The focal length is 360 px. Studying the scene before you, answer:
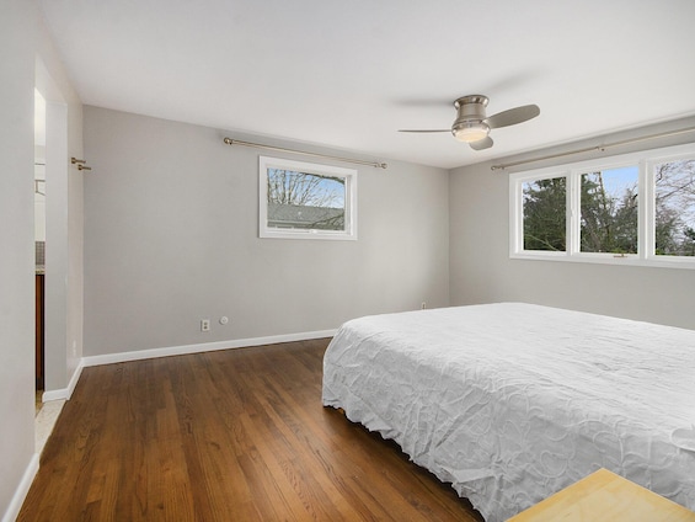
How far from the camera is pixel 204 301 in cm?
374

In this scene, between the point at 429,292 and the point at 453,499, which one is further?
the point at 429,292

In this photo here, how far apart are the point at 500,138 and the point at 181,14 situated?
3344mm

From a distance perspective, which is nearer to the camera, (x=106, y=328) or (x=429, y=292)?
(x=106, y=328)

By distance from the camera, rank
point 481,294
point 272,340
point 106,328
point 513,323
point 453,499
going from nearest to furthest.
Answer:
point 453,499 < point 513,323 < point 106,328 < point 272,340 < point 481,294

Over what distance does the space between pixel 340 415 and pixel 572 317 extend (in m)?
1.79

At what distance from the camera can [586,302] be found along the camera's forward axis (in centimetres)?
403

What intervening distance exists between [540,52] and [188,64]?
7.52ft

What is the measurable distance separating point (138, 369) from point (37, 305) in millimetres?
921

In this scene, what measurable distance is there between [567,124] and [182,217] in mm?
3904

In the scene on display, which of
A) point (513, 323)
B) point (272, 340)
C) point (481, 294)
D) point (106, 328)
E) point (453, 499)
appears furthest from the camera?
point (481, 294)

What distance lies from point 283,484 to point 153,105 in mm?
3167

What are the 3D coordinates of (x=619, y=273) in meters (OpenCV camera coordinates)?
(2.79, 0.13, 3.78)

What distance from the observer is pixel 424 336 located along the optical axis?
81.7 inches

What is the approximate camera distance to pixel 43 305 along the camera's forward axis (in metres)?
2.72

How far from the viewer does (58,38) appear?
7.13ft

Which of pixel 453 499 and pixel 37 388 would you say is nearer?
pixel 453 499

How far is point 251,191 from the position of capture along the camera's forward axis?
3962mm

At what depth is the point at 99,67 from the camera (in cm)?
251

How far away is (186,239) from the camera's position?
363 centimetres

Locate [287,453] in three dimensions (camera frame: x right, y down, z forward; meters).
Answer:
(-0.32, 1.02, 1.92)

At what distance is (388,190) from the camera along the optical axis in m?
5.01

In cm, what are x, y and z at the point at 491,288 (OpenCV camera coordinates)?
(197, 38, 502)
